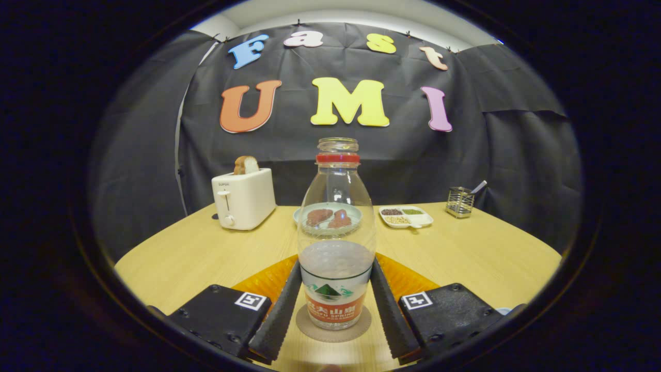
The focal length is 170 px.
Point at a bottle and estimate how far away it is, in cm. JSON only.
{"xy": [336, 216], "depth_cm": 10.3}
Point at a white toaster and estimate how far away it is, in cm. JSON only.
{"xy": [244, 198], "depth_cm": 38.2}
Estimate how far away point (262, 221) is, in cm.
45.8
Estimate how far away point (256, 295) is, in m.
0.068
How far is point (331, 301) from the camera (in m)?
0.102
